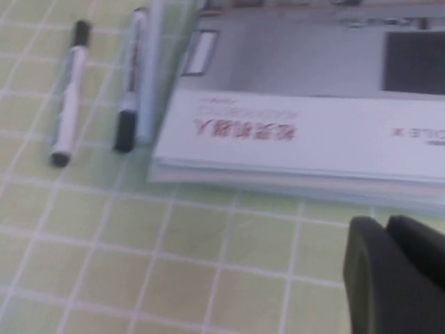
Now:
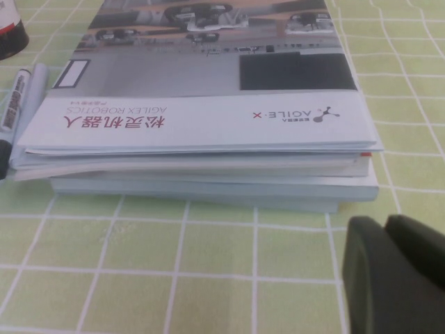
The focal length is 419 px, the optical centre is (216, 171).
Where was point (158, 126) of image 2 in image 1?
[289, 139]
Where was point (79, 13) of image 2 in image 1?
out of view
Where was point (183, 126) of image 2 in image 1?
[314, 141]
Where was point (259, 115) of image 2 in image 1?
[401, 132]
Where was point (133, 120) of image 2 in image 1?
[264, 127]
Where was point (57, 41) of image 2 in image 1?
out of view
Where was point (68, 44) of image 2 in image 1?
out of view
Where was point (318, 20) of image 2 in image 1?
out of view
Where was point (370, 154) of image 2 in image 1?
out of view
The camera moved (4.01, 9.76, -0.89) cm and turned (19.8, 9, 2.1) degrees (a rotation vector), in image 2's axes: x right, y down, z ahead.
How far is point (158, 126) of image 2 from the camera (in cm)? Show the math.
Match in image 1: (289, 139)
Lens distortion: small
Corrected for the turn = (289, 139) rotated by (-19.8, -9, -2.1) degrees = (225, 285)
Disparity in y = 285 - 126 = 159 px
Pixels from centre = 285 - 171 = 114 px
Depth = (focal length · move down - pixels from centre · move ahead) / disparity = (419 · 9.76 - 114 · (-0.89)) / 159 = (4089.44 - (-101.46)) / 159 = 4190.9 / 159 = 26.4 cm
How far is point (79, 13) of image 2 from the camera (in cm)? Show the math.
Match in image 1: out of view, so can't triangulate
Depth ≈ 54.3 cm
